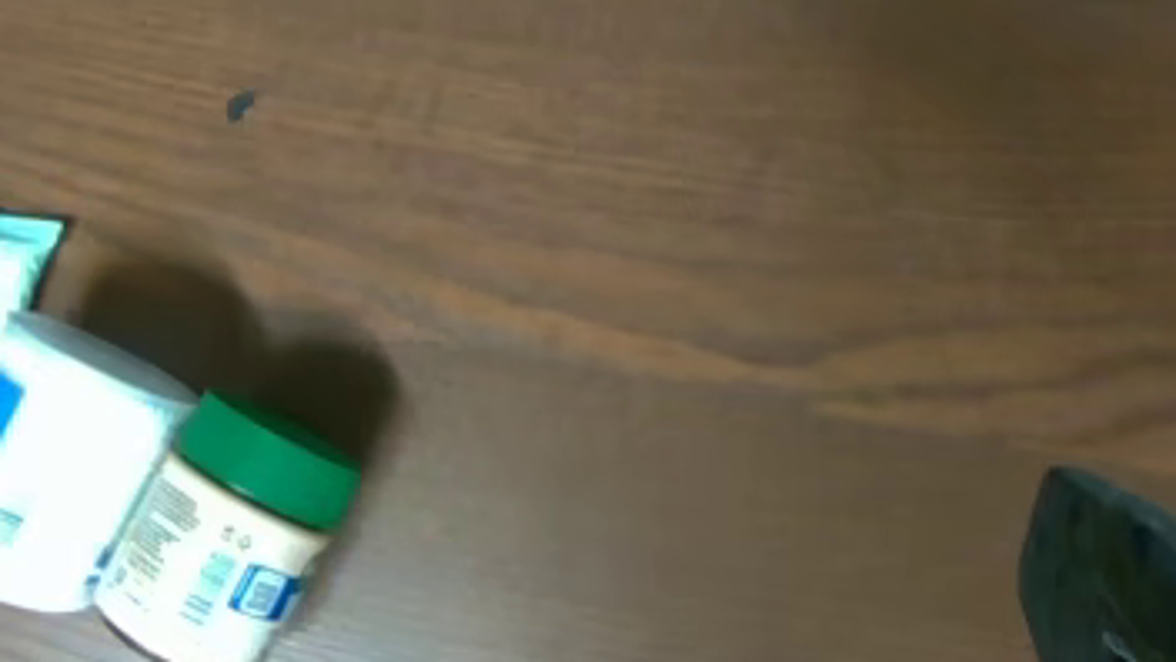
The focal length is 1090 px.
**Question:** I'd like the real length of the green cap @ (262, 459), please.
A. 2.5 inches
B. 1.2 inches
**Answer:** A

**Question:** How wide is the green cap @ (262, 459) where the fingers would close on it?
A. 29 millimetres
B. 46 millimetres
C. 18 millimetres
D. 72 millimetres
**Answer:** A

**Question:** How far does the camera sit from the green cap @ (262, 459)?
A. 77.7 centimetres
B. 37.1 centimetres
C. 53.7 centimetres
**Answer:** B

